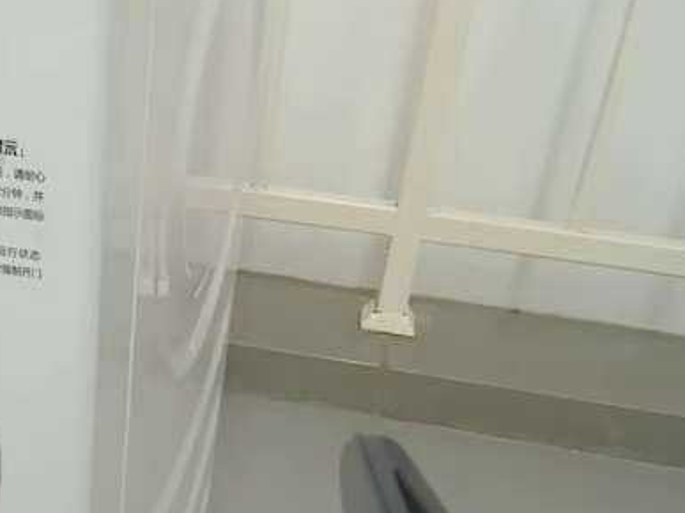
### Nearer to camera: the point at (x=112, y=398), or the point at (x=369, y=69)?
point at (x=112, y=398)

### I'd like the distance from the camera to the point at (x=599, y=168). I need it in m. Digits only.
1.154

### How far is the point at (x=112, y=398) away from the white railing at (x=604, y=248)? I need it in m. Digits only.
0.932

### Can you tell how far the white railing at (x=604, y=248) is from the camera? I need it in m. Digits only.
1.152

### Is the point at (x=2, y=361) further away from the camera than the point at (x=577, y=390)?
no

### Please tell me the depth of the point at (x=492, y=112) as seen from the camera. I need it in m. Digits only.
1.179

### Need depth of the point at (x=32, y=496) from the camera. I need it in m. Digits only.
0.297

